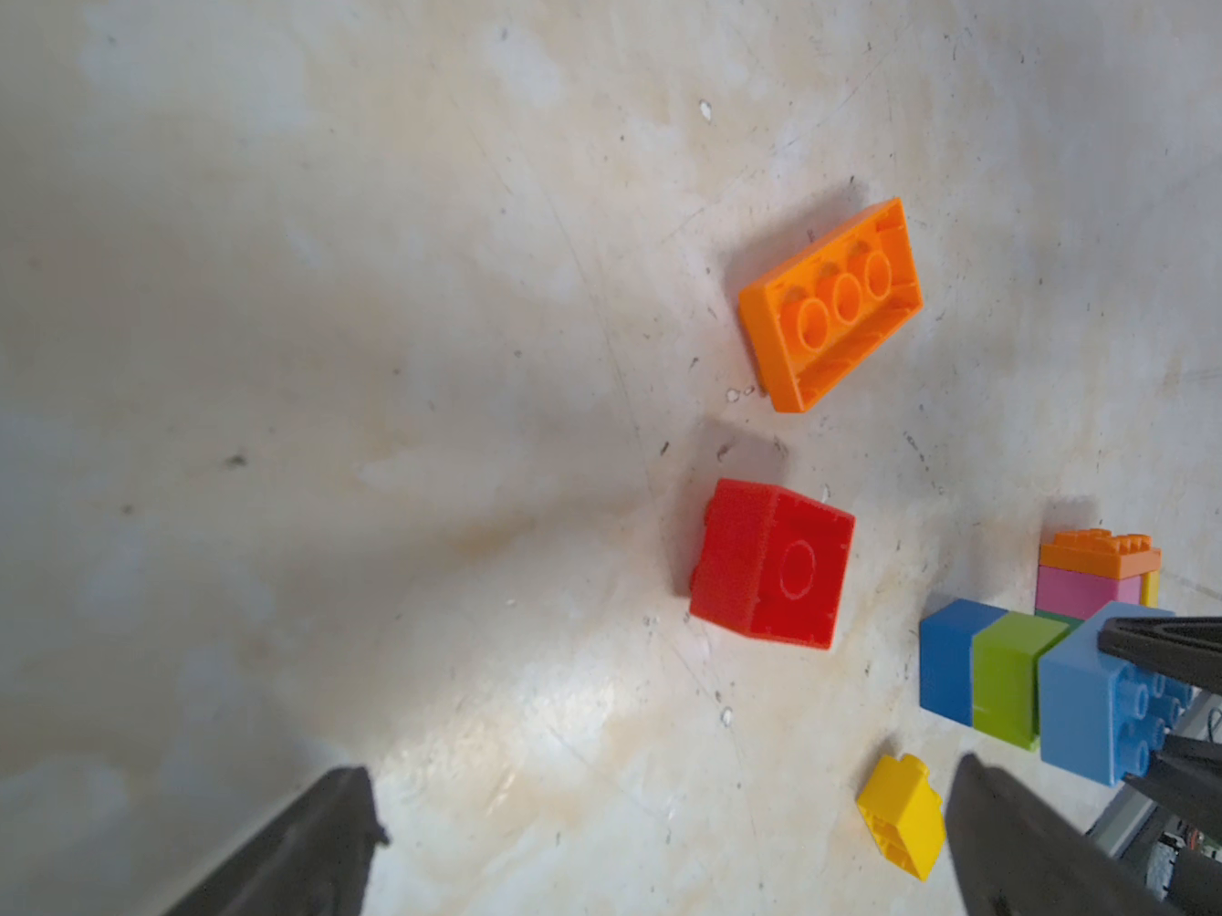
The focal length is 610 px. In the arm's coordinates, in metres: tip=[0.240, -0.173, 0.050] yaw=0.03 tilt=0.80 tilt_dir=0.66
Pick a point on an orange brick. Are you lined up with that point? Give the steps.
Orange brick: pixel (824, 309)
Going straight down, the gripper lands at: (528, 699)
Offset right in the image: about 0.076 m
Offset up in the image: about 0.079 m
Image right, in the arm's axes = (cos(yaw), sin(yaw)) = (cos(0.03), sin(0.03)) = (1.000, 0.030)
Image up, in the arm's axes = (-sin(yaw), cos(yaw)) = (-0.030, 1.000)
Move = offset right * image right + offset up * image up = 0.076 * (1.000, 0.030) + 0.079 * (-0.030, 1.000) = (0.074, 0.081) m
Target = tip + move = (0.240, -0.173) + (0.074, 0.081) = (0.314, -0.092) m
Distance to move = sqrt(0.074^2 + 0.081^2) = 0.110 m
Lined up (within 0.02 m)? 0.110 >= 0.02, so no
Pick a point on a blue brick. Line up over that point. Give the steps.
Blue brick: pixel (958, 621)
Going straight down, the gripper lands at: (528, 699)
Offset right in the image: about 0.158 m
Offset up in the image: about -0.013 m (measured parallel to the ground, though from here the point appears above the landing spot)
Image right, in the arm's axes = (cos(yaw), sin(yaw)) = (cos(0.03), sin(0.03)) = (1.000, 0.030)
Image up, in the arm's axes = (-sin(yaw), cos(yaw)) = (-0.030, 1.000)
Move = offset right * image right + offset up * image up = 0.158 * (1.000, 0.030) + (-0.013) * (-0.030, 1.000) = (0.158, -0.008) m
Target = tip + move = (0.240, -0.173) + (0.158, -0.008) = (0.398, -0.181) m
Distance to move = sqrt(0.158^2 + (-0.008)^2) = 0.158 m
Lined up to begin with (within 0.02 m)? 0.158 >= 0.02, so no
